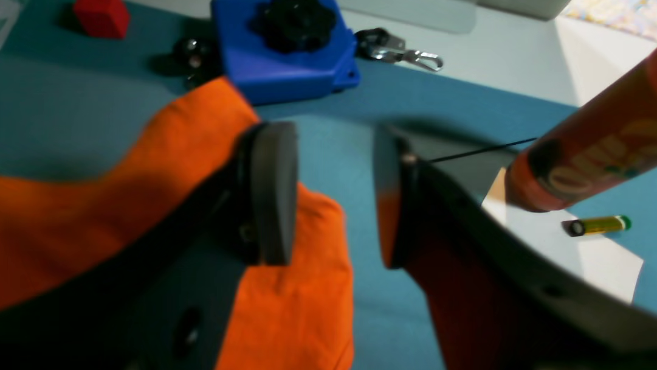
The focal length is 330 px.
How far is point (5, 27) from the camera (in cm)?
30.6
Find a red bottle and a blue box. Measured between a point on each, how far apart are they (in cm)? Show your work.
Red bottle: pixel (617, 140), depth ≈ 21.4 cm
Blue box: pixel (282, 49), depth ≈ 29.0 cm
Gap across the image ≈ 24.3 cm
Depth gap = 29.0 − 21.4 = 7.6 cm
Total distance = √(gap across the image² + depth gap²) = √(24.3² + 7.6²) = 25.5 cm
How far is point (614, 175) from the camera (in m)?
0.231
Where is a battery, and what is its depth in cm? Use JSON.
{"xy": [598, 225], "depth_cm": 29.0}
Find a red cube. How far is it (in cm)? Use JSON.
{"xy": [102, 11], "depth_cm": 30.0}
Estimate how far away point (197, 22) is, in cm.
34.9
